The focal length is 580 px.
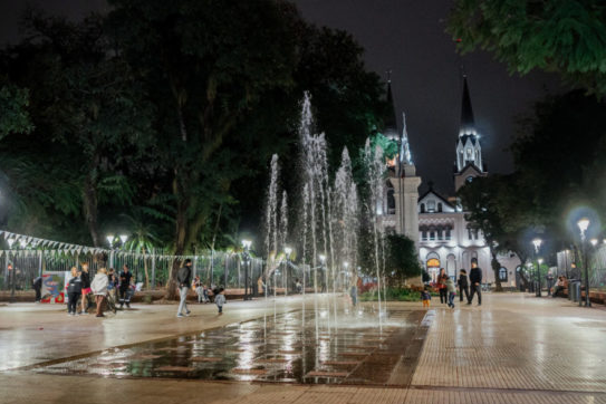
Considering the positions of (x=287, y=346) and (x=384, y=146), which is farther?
(x=384, y=146)

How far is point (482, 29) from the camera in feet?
31.2

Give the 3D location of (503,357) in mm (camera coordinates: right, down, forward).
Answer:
(3112, 2414, 8974)

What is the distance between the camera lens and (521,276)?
5992 centimetres

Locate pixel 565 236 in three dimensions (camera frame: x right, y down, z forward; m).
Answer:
(19.19, 2.50, 42.44)

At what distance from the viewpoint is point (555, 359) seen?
8.71 m

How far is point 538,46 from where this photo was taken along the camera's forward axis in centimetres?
817

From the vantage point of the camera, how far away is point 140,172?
38344 millimetres

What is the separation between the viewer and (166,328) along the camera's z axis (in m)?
14.3

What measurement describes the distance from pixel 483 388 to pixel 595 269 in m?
25.2

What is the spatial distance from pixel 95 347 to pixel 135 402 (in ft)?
15.8

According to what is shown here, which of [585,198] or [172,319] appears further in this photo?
[585,198]

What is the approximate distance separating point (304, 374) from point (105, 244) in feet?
99.0

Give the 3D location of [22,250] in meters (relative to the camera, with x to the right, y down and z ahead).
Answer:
(-15.07, 2.61, 31.14)

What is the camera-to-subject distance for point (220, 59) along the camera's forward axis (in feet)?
89.6

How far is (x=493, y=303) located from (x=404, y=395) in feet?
82.0

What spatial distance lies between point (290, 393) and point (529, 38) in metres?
5.90

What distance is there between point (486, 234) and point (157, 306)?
174 ft

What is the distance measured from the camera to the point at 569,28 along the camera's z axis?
7.73 meters

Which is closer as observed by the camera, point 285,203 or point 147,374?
point 147,374

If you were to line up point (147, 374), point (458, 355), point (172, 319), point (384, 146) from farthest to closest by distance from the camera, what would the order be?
point (384, 146)
point (172, 319)
point (458, 355)
point (147, 374)

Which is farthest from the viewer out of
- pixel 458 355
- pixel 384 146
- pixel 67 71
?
pixel 384 146

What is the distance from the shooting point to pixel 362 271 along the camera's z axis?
46.0 metres
